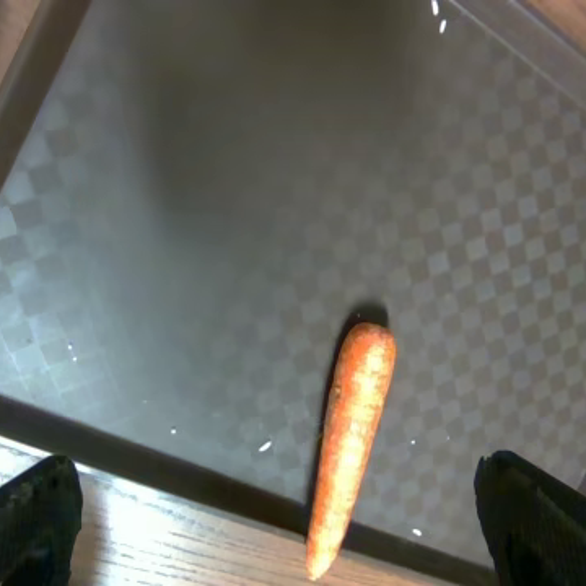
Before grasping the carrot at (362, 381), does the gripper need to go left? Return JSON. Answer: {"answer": false}
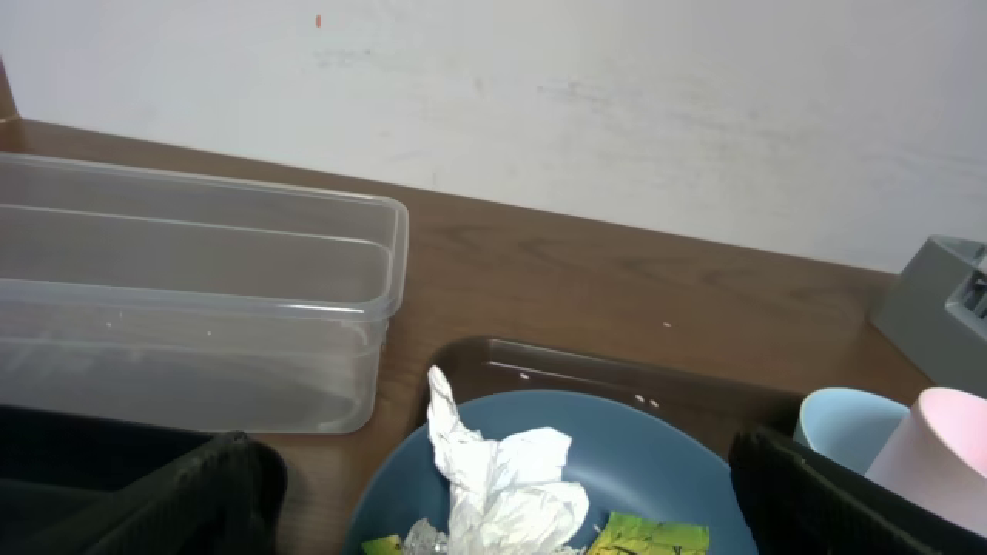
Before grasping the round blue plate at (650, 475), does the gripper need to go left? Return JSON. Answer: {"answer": false}
